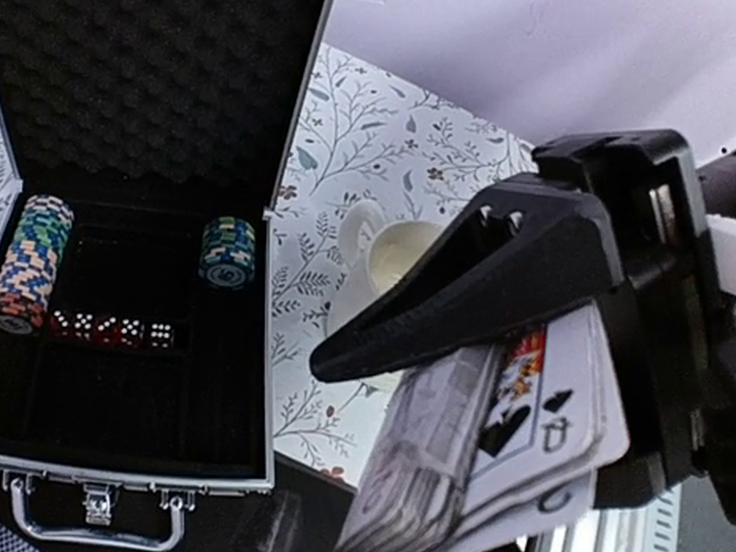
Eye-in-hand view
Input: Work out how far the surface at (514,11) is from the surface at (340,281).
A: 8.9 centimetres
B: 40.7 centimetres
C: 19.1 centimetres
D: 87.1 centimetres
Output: B: 40.7 centimetres
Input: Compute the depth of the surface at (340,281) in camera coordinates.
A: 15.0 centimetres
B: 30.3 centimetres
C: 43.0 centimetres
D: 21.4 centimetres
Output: C: 43.0 centimetres
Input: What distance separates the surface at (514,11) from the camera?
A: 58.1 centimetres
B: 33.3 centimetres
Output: A: 58.1 centimetres
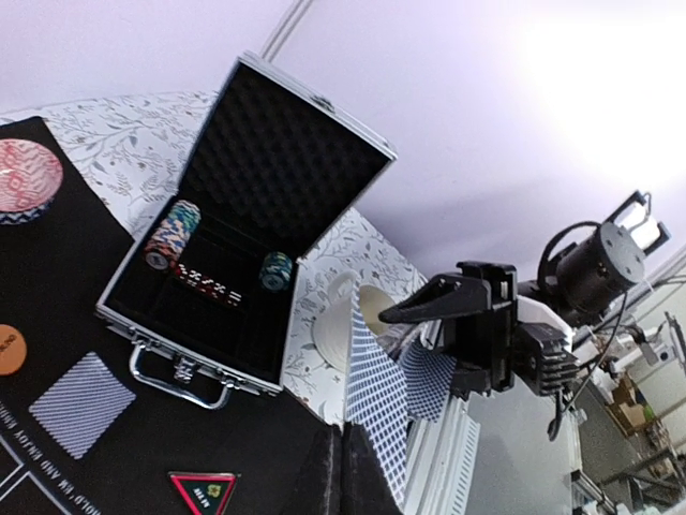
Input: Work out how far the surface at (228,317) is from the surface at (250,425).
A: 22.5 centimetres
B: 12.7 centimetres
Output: B: 12.7 centimetres
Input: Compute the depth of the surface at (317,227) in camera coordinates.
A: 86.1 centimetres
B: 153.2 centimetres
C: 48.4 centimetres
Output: C: 48.4 centimetres
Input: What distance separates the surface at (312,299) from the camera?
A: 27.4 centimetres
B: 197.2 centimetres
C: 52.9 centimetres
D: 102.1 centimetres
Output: C: 52.9 centimetres
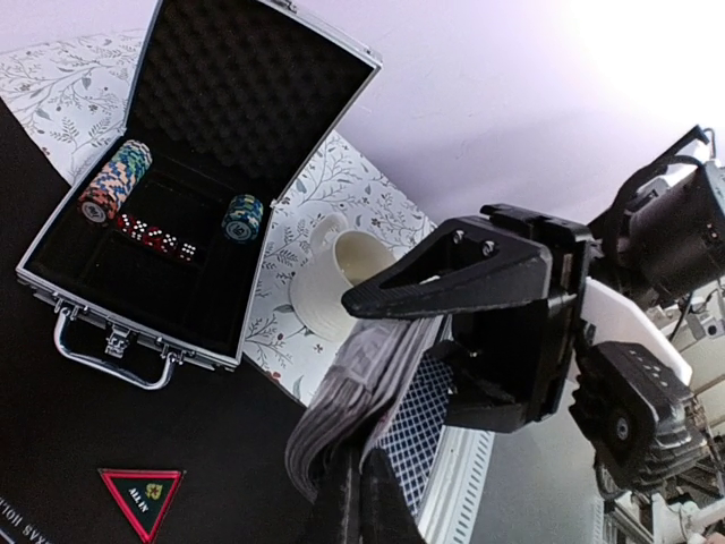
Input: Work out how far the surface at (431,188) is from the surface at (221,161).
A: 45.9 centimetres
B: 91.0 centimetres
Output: A: 45.9 centimetres
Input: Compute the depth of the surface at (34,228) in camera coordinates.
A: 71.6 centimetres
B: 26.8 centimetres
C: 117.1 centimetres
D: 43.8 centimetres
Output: B: 26.8 centimetres
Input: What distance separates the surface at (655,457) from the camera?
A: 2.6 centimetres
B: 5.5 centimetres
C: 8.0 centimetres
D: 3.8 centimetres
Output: C: 8.0 centimetres
